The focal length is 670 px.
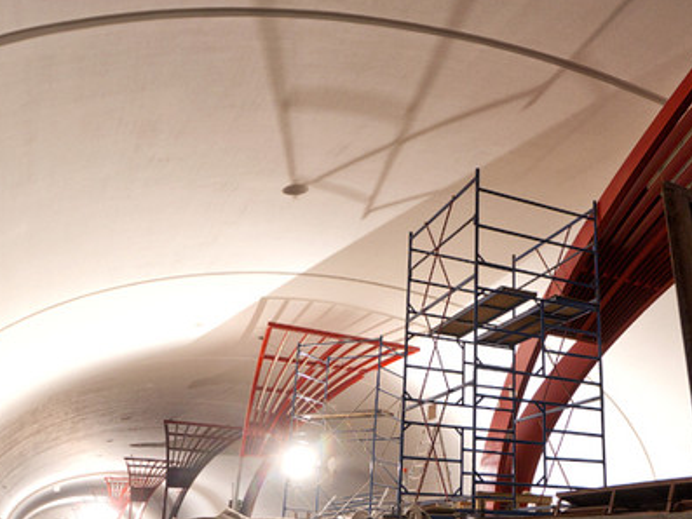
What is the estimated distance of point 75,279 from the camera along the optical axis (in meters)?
10.1

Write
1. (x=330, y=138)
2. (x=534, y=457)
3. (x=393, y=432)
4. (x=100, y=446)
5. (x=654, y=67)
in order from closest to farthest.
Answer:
(x=654, y=67) → (x=330, y=138) → (x=534, y=457) → (x=393, y=432) → (x=100, y=446)

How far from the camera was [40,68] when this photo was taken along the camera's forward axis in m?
5.63

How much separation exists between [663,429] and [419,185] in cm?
686

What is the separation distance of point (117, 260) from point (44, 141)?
3.58 m

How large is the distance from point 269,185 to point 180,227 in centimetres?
152

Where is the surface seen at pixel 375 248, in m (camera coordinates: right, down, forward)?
(0.54, -0.14, 10.49)

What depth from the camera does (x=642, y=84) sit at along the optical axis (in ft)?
21.0

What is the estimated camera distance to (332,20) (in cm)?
583

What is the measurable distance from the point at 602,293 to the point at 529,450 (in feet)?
9.84

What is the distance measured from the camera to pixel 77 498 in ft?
173

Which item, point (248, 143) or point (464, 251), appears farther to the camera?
point (464, 251)

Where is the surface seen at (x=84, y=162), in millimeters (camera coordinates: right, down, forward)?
(-2362, -869, 7136)

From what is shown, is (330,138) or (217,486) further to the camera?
(217,486)

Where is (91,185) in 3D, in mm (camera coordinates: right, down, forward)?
(-2467, -704, 7623)

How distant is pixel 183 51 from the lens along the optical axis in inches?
237

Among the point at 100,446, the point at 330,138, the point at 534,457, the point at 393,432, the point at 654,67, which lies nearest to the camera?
the point at 654,67

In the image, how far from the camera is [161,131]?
7.05 m

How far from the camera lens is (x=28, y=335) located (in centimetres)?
1153

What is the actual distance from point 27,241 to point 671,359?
9.08 metres

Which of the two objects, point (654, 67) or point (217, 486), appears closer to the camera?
point (654, 67)

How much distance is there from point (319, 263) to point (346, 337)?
2.62m

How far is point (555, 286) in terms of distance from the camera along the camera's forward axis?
7994 mm
